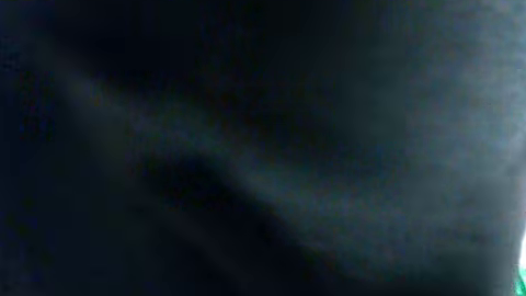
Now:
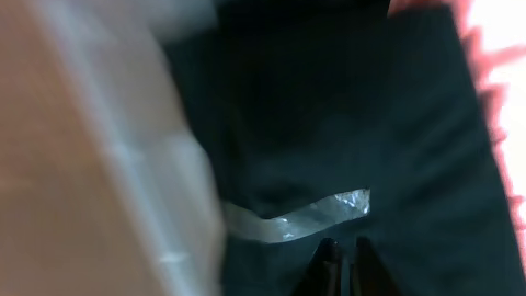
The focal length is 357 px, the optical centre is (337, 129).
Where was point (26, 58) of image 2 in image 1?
out of view
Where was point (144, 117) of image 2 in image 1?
out of view
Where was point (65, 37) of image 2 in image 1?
out of view
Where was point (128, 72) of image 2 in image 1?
out of view
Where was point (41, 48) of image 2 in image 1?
out of view
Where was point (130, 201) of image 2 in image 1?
out of view
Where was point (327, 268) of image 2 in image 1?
on the gripper
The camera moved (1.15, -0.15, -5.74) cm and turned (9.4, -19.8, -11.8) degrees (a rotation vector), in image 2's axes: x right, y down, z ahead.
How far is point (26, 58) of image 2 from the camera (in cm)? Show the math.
Same point in image 1: out of view, so can't triangulate
Depth by eye ~ 19.7 cm
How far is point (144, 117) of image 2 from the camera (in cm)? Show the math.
Same point in image 1: out of view, so can't triangulate
Depth by eye ~ 21.8 cm
